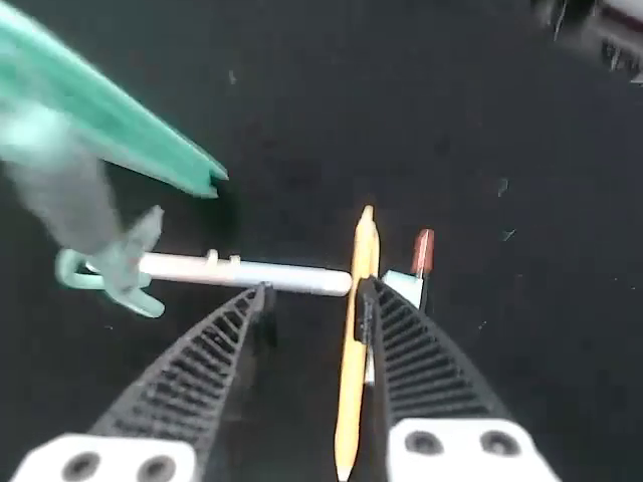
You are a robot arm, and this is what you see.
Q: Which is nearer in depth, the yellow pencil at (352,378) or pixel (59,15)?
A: the yellow pencil at (352,378)
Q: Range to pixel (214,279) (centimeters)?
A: 25.7 centimeters
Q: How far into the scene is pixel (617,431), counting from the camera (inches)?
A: 9.7 inches
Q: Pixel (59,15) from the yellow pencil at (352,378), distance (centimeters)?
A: 31.7 centimeters
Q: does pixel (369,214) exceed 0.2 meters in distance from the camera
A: yes
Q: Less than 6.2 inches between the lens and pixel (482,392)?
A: yes
